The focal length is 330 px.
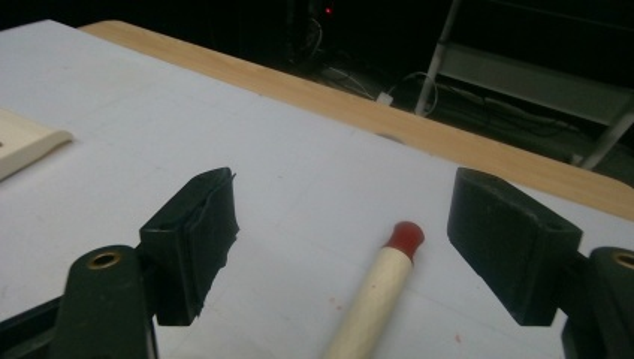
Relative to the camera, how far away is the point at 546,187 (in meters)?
0.320

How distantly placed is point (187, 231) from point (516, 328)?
0.211 meters

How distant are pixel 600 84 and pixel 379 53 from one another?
94.8 centimetres

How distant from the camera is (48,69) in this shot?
0.386 metres

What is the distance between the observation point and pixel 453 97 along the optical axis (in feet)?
6.140

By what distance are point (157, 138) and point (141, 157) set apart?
3.0cm

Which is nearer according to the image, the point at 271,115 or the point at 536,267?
the point at 536,267

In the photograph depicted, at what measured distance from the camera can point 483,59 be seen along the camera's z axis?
4.571ft

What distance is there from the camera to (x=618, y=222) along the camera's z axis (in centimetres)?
26.9

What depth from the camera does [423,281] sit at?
0.705 ft

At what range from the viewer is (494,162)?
345mm

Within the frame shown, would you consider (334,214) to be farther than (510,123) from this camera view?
No

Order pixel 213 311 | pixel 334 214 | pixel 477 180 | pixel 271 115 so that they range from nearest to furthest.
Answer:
pixel 477 180 < pixel 213 311 < pixel 334 214 < pixel 271 115

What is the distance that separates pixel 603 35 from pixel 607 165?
1.956 ft

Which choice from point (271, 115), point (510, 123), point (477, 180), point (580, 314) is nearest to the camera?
point (580, 314)

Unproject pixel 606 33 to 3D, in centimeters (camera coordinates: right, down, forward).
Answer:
(104.8, -52.6, 117.0)

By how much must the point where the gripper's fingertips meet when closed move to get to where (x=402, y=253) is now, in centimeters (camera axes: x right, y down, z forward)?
(4.5, 4.0, 9.0)

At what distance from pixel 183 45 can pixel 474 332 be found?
1.760ft

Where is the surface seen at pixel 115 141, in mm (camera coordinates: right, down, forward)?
(-185, -35, 299)

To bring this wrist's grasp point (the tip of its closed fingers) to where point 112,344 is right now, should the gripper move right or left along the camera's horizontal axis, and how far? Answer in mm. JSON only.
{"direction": "left", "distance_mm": 38}

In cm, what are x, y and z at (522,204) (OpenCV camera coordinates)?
(4.8, 0.6, 7.6)

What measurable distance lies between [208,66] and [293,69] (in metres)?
1.371

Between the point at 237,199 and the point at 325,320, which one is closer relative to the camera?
the point at 325,320

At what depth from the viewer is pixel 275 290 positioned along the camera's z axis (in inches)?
7.99

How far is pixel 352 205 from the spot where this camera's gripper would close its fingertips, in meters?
0.150

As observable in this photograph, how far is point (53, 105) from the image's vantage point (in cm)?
33.3

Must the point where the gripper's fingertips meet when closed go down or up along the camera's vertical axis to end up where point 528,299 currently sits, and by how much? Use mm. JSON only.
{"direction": "down", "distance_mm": 20}
